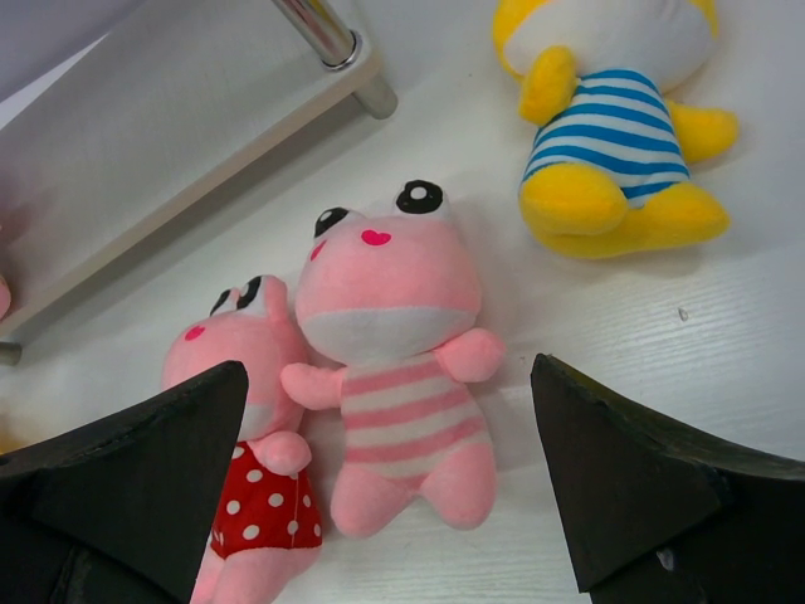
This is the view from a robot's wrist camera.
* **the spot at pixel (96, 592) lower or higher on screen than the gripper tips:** Lower.
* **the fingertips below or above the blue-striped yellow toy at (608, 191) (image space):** Below.
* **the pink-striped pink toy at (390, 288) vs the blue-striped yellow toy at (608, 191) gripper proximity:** The pink-striped pink toy.
